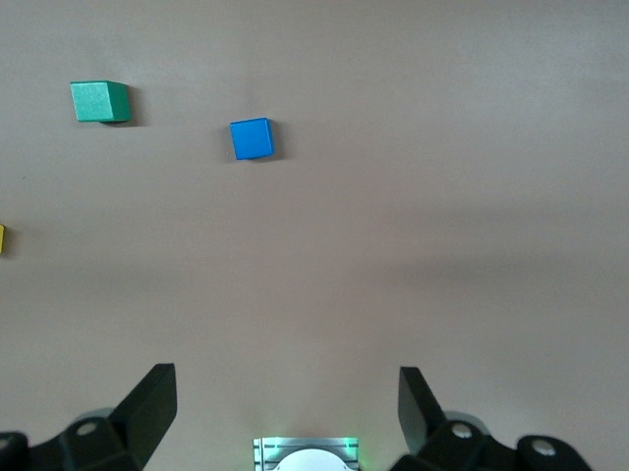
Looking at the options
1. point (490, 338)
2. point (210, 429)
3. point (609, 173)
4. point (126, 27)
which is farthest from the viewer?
point (210, 429)

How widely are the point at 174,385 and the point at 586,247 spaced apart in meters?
0.670

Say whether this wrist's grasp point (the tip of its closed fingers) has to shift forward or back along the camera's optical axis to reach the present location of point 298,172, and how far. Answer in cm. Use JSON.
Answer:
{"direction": "forward", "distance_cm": 40.4}

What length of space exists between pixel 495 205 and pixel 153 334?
595mm

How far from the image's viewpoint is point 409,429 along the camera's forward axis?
0.130 meters

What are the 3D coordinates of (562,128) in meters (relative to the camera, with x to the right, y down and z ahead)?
(0.362, -0.161, 0.555)

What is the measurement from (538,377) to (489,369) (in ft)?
0.299

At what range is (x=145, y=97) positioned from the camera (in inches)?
21.07

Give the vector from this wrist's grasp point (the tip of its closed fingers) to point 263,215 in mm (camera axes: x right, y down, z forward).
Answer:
(-71, -93, 422)

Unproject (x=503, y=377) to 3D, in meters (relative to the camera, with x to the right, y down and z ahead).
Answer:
(0.333, 0.251, 0.673)

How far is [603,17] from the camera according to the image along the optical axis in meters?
0.515

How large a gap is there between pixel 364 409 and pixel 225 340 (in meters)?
0.281

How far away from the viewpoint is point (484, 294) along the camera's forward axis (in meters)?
0.627

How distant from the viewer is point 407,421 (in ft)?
0.439

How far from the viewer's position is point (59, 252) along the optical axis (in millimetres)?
598

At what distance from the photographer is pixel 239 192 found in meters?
0.575

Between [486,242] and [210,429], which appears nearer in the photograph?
[486,242]

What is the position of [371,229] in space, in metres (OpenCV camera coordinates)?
(0.086, -0.012, 0.594)

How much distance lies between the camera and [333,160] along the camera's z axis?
0.563 m

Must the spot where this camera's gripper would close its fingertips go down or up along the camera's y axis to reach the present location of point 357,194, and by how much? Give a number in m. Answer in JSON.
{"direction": "up", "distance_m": 0.124}

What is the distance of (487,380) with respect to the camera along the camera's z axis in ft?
2.212

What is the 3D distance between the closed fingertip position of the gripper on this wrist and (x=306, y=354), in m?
0.512

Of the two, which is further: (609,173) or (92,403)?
(92,403)

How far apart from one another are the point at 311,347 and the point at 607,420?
0.573m

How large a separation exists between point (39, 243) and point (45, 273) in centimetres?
5.0

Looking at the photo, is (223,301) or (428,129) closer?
(428,129)

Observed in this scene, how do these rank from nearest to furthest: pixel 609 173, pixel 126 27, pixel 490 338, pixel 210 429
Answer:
1. pixel 126 27
2. pixel 609 173
3. pixel 490 338
4. pixel 210 429
